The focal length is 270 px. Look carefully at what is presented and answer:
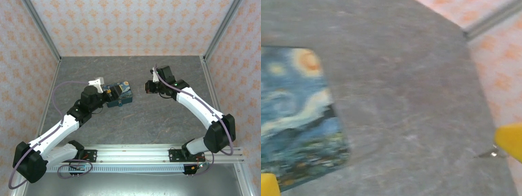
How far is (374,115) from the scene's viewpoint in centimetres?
41.8

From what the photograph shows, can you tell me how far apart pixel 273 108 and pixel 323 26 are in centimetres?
22.0

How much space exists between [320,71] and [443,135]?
31.7 cm

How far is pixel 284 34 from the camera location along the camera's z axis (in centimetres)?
36.1

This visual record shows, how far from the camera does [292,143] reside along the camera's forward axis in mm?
231

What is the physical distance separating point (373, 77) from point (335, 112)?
0.184 m

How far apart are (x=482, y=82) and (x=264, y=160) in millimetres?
753

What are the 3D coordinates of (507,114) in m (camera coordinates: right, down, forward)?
(0.343, 0.047, 0.778)

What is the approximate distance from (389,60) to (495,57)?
0.467 m

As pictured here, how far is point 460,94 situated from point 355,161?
14.46 inches

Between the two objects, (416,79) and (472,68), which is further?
(472,68)

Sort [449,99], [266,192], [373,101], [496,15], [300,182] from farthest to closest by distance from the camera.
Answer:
[496,15], [449,99], [373,101], [300,182], [266,192]

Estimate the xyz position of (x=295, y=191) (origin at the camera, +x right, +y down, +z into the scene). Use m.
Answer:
(-0.102, 0.100, 0.293)

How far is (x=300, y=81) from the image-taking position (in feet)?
0.852

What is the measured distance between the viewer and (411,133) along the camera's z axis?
0.462 metres

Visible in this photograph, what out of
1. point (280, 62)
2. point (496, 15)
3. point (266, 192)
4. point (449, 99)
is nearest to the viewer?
point (266, 192)

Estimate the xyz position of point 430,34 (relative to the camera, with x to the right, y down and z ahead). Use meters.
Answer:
(0.100, -0.160, 0.665)

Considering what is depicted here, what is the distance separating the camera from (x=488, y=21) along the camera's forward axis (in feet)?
2.732

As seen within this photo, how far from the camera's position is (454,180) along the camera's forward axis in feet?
1.621

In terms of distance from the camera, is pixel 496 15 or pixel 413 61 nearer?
pixel 413 61

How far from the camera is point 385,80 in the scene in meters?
0.469

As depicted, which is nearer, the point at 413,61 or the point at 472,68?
the point at 413,61

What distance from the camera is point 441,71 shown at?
0.627 m
